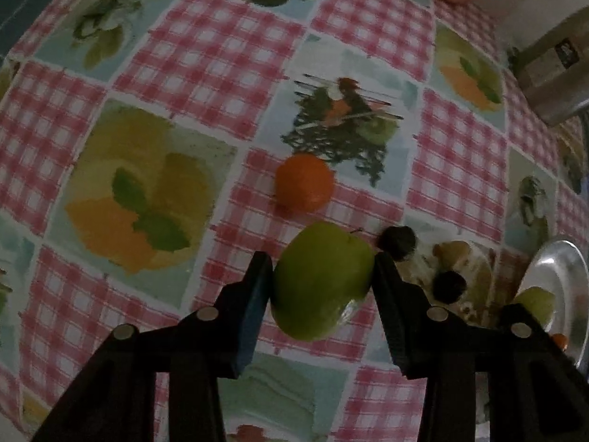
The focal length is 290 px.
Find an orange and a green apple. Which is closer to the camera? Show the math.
Orange: pixel (304, 183), depth ≈ 17.2 cm
Green apple: pixel (322, 273), depth ≈ 10.3 cm
Depths: 10.3 < 17.2
Closer to the camera: green apple
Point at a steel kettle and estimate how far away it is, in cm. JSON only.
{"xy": [553, 74], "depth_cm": 27.6}
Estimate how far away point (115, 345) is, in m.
0.06
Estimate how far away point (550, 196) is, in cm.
29.2
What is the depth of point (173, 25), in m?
0.20
